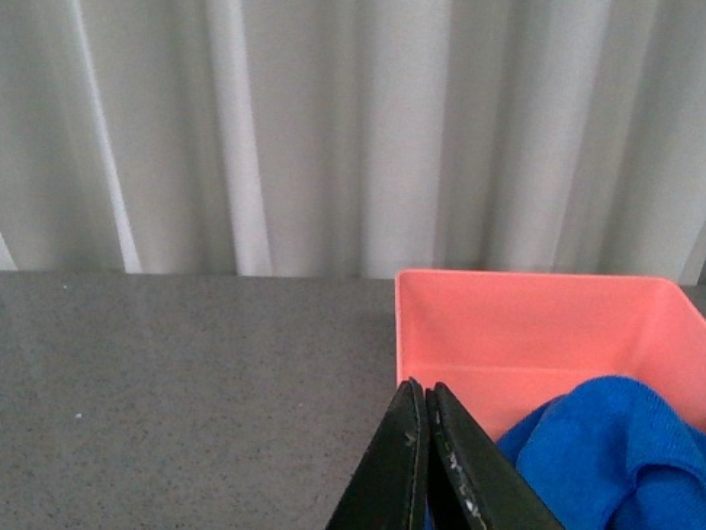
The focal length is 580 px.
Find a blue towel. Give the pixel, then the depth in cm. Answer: [652, 479], 33.7 centimeters
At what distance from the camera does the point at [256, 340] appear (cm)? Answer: 58.0 centimeters
